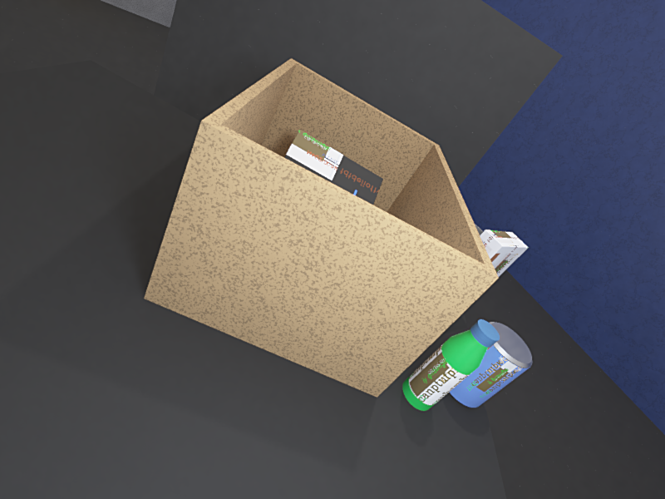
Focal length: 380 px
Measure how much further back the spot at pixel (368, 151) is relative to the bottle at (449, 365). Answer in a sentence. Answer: The distance from the camera to the spot at pixel (368, 151) exceeds that to the bottle at (449, 365) by 249 millimetres.
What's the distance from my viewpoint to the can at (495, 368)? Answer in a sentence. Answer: The scene depth at the can at (495, 368) is 498 millimetres.
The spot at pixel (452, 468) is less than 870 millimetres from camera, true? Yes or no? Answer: Yes.
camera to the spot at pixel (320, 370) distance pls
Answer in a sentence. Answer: In camera coordinates, the spot at pixel (320, 370) has a depth of 460 millimetres.
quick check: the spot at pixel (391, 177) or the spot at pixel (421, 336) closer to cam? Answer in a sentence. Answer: Of the spot at pixel (391, 177) and the spot at pixel (421, 336), the lower depth value goes to the spot at pixel (421, 336).
